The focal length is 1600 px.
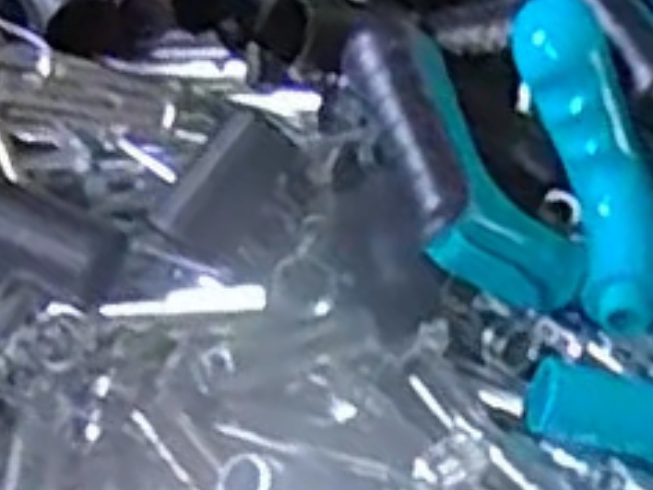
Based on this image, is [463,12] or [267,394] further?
[463,12]

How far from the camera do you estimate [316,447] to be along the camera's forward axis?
24.12 inches

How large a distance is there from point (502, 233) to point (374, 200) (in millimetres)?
60

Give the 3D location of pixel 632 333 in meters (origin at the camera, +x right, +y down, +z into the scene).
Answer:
(0.126, 0.036, 0.658)

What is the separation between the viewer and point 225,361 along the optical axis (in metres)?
0.630

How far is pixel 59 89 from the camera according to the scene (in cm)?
68.0

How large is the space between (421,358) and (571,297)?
6.8cm

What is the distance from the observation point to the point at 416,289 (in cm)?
65.7

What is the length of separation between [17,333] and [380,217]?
0.510 feet

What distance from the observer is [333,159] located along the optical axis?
712 mm

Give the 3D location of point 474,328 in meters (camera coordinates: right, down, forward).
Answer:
(0.063, 0.035, 0.679)

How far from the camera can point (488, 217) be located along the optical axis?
647 mm

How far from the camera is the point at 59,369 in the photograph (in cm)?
62.0

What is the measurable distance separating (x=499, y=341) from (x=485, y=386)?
0.064 feet

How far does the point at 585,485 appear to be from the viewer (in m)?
0.635

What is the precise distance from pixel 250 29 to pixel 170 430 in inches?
7.51

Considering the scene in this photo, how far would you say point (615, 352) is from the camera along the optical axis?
677 millimetres

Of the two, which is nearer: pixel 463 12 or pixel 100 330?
pixel 100 330

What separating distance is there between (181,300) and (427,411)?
0.351 ft

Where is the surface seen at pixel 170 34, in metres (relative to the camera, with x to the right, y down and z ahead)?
(-0.071, -0.096, 0.731)

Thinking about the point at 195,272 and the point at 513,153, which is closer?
the point at 195,272
